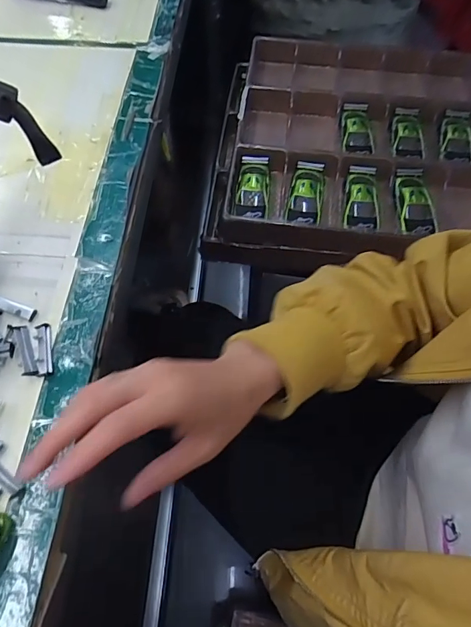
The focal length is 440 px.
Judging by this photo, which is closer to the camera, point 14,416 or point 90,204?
point 14,416

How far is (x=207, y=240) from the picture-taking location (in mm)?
653

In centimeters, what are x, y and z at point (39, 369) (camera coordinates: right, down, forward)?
(-14.6, 4.1, 32.3)

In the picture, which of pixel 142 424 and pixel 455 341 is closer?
pixel 142 424

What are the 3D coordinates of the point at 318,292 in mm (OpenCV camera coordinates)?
(66, -17, 350)

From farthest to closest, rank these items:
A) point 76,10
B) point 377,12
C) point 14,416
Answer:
point 377,12 → point 76,10 → point 14,416

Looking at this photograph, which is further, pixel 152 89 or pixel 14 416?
pixel 152 89

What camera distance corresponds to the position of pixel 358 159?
2.205 feet

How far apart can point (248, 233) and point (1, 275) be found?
34.5 centimetres

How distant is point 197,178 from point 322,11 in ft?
2.378

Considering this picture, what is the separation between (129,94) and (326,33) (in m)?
0.796

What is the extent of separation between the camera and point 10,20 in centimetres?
61.1

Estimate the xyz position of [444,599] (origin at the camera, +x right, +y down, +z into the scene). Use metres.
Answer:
(0.107, 0.146, 0.223)

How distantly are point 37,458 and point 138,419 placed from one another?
5.3cm

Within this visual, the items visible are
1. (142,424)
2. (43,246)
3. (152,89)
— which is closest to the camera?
(142,424)

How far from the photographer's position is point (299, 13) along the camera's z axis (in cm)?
103.2

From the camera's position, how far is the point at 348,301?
1.127 feet

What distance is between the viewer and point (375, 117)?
75.4cm

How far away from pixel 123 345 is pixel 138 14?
1.843ft

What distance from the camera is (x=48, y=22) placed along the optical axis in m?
0.594

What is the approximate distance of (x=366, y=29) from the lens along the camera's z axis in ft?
3.509

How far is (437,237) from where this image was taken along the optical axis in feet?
1.245

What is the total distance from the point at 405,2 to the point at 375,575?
1272 mm
